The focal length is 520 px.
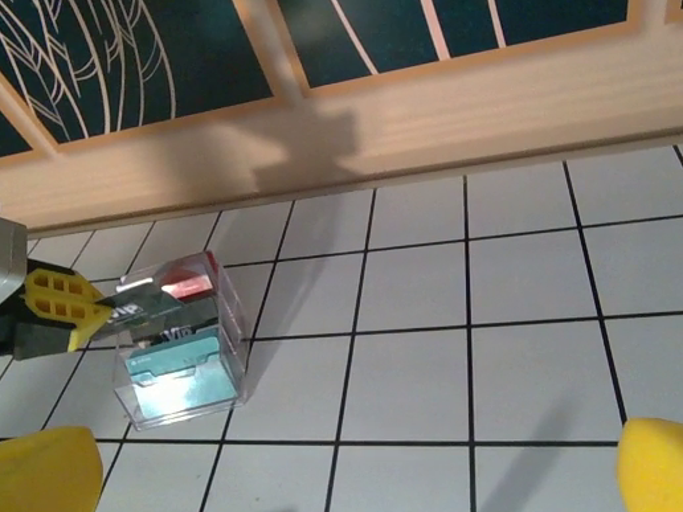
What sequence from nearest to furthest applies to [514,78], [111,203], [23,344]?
[23,344] < [514,78] < [111,203]

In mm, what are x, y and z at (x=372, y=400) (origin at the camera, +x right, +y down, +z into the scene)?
(24, 113, 409)

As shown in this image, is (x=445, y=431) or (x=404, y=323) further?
(x=404, y=323)

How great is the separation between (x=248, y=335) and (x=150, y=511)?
165 mm

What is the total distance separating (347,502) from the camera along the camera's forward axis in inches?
14.19

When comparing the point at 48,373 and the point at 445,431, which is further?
the point at 48,373

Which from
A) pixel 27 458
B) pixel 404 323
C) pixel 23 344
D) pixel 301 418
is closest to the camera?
pixel 27 458

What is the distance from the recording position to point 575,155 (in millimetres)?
530

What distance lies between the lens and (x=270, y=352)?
47.4 cm

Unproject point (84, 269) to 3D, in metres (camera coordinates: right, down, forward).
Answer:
(-0.325, 0.017, 0.658)

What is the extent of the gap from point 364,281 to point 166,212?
347 millimetres

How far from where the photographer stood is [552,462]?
338 millimetres

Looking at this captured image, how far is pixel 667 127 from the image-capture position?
52.8 centimetres

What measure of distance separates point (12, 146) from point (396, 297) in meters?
0.556

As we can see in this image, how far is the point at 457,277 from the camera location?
46.8 centimetres

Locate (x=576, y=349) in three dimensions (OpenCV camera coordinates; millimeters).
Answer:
(175, 70, 386)

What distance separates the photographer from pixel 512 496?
33.1cm

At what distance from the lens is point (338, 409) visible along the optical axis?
0.412 m

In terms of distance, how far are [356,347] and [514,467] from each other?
159 mm

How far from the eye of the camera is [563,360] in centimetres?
38.4

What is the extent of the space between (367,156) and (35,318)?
1.272ft

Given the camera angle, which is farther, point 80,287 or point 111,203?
point 111,203

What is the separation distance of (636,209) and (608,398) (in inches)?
7.48
